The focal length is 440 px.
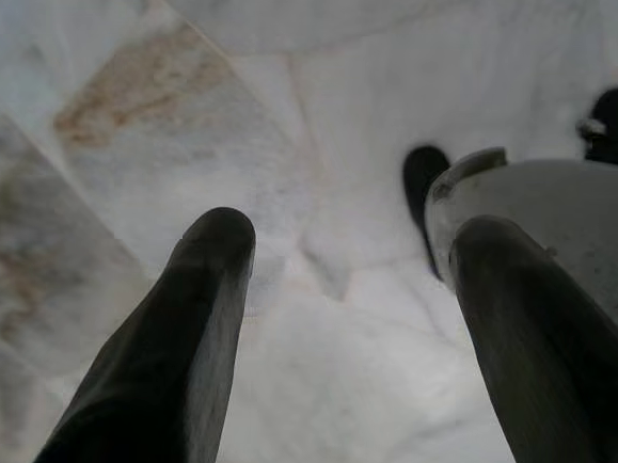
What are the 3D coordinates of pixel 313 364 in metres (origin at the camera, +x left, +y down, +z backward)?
(-0.007, 0.211, -0.697)

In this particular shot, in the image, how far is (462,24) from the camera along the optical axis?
0.536m

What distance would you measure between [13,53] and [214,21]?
30.2 cm

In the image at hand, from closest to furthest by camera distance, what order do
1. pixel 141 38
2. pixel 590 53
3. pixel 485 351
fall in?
pixel 485 351 → pixel 590 53 → pixel 141 38

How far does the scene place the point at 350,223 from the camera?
0.624 meters

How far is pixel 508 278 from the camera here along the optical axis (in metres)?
0.077

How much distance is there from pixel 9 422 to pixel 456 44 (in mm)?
1056

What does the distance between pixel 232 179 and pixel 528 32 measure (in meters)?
0.439

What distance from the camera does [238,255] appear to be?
9.1 cm

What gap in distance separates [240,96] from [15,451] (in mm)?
858

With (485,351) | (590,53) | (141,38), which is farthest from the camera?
(141,38)

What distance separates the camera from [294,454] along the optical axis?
0.760 m

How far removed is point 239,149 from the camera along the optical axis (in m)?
0.616

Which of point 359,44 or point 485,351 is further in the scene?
point 359,44

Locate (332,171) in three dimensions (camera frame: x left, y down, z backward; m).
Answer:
(-0.033, -0.085, -0.607)

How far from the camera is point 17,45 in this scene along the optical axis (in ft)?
2.030

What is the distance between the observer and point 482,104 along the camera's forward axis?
55.8cm

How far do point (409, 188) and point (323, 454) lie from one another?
484mm

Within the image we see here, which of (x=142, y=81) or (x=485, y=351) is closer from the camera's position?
(x=485, y=351)

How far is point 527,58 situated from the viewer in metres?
0.537

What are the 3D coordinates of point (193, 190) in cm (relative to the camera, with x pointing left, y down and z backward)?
(17.0, -6.1, -64.3)

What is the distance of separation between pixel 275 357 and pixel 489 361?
0.649m

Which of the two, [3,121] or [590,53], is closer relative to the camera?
[590,53]
